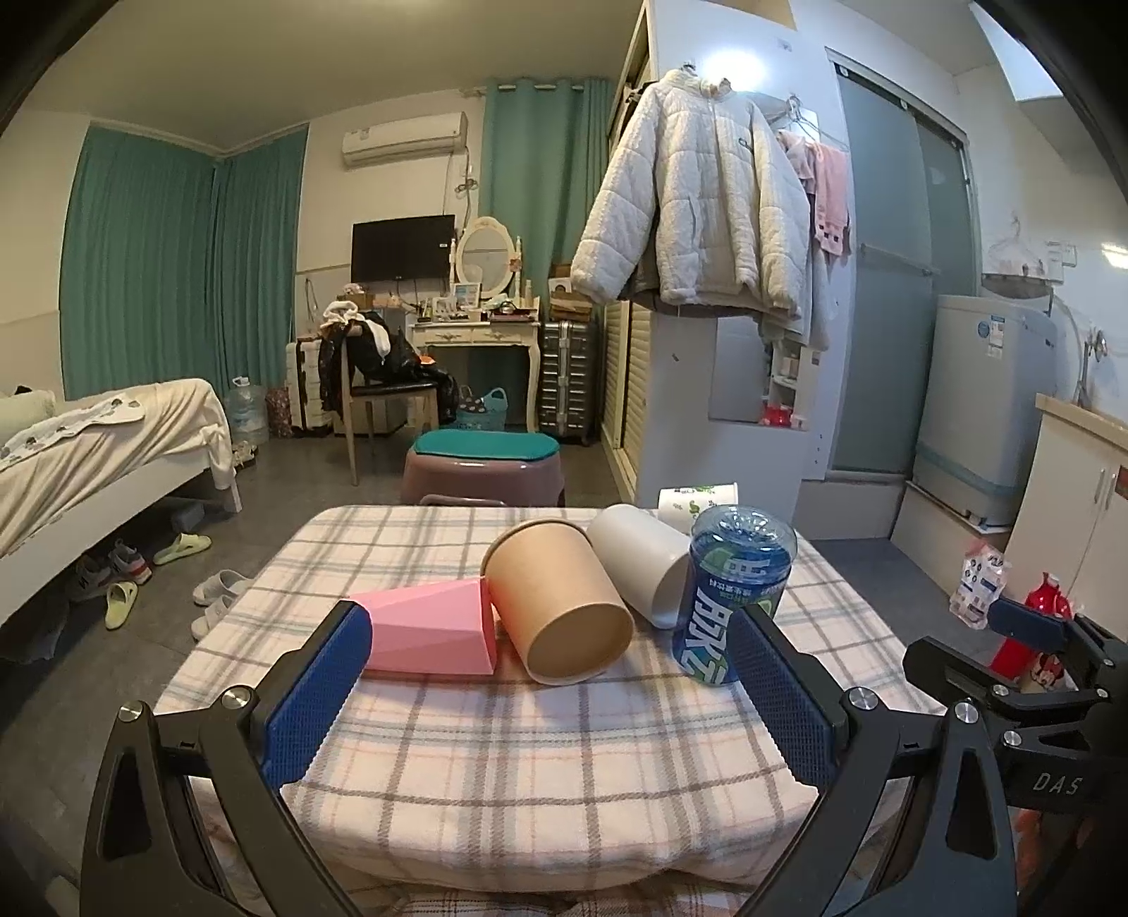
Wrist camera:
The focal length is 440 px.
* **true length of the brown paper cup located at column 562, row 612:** 12 cm
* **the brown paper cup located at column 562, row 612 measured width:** 7 cm
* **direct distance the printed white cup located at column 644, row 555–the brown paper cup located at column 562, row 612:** 10 cm
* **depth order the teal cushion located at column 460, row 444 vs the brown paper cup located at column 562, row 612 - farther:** the teal cushion
